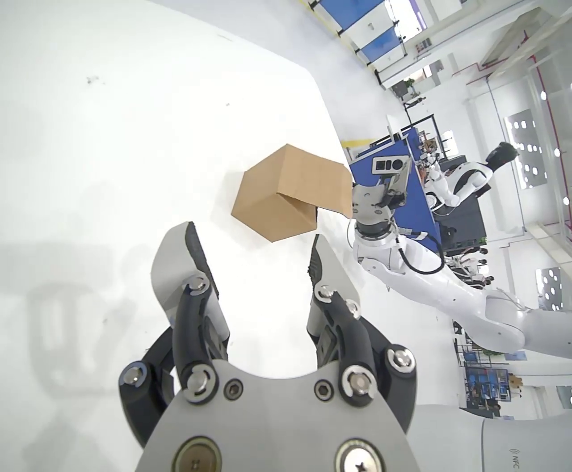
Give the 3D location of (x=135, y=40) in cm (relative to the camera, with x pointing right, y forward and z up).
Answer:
(-16.7, 22.7, 23.3)

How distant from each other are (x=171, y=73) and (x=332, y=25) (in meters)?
5.162

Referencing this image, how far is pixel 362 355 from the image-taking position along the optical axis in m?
0.066

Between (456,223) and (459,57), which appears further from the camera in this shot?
(459,57)

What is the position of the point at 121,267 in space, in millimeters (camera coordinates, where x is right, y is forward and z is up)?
(-133, 176, -21)

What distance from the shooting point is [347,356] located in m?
0.066

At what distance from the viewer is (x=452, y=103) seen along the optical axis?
5.548m

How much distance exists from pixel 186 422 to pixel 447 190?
251.0cm

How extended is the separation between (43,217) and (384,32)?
630.1 cm

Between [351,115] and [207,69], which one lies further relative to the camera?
[351,115]

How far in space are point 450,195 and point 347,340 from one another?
8.105 feet

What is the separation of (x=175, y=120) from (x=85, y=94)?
87mm

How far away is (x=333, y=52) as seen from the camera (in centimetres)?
361.9

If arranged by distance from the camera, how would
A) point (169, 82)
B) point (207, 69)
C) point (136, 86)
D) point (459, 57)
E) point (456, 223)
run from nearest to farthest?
point (136, 86), point (169, 82), point (207, 69), point (456, 223), point (459, 57)

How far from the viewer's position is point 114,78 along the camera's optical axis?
0.202m

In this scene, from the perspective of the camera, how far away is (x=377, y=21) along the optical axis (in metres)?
3.812

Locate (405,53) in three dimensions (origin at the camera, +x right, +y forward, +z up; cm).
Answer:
(306.6, 479.8, 452.8)

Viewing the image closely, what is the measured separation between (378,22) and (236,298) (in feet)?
19.552

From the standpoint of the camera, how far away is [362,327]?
0.076m

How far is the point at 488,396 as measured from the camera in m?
4.787

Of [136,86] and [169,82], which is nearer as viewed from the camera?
[136,86]

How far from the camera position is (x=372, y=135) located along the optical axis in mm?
4077

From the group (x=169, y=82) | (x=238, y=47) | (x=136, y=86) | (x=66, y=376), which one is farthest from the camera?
(x=238, y=47)
